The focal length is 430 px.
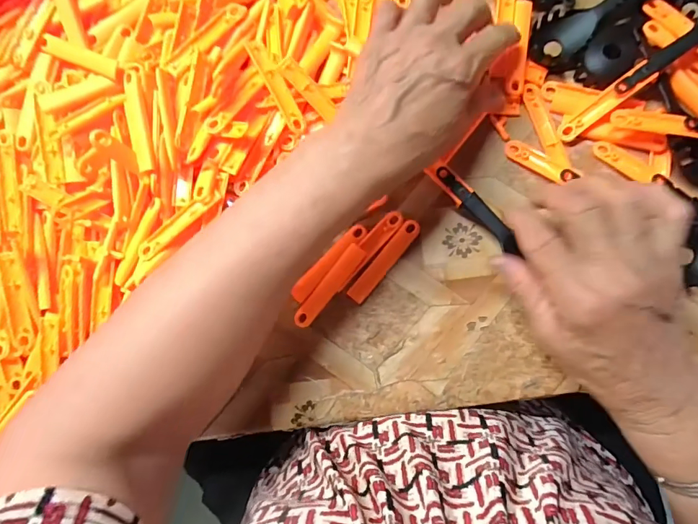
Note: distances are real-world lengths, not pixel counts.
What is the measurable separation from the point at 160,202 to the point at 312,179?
0.498ft

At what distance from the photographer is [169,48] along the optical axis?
0.34 m

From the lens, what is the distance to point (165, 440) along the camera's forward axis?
248 millimetres

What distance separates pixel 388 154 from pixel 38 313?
0.30 metres

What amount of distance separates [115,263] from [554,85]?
370mm

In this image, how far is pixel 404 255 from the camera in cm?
33.4

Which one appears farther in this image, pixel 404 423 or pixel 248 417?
pixel 248 417

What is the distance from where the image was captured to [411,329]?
12.75 inches

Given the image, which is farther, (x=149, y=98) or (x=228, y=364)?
(x=149, y=98)

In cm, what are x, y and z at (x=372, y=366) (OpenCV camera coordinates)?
(1.8, 7.8, 32.5)

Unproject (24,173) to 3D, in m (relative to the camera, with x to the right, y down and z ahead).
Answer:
(-0.246, -0.067, 0.352)

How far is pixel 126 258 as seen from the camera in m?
0.35

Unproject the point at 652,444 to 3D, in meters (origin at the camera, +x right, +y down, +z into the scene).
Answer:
(0.184, 0.110, 0.248)

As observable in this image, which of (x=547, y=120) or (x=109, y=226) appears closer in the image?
(x=547, y=120)

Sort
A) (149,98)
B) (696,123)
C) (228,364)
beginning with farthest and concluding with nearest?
(149,98) → (696,123) → (228,364)

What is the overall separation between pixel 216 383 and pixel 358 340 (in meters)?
0.11

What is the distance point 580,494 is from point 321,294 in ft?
0.69

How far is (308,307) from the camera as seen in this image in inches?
13.20

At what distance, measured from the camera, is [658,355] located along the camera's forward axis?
0.23m

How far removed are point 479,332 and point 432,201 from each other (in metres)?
0.11

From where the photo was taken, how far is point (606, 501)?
0.23 m

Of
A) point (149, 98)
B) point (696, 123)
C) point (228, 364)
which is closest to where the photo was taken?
point (228, 364)

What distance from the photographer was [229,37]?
13.88 inches
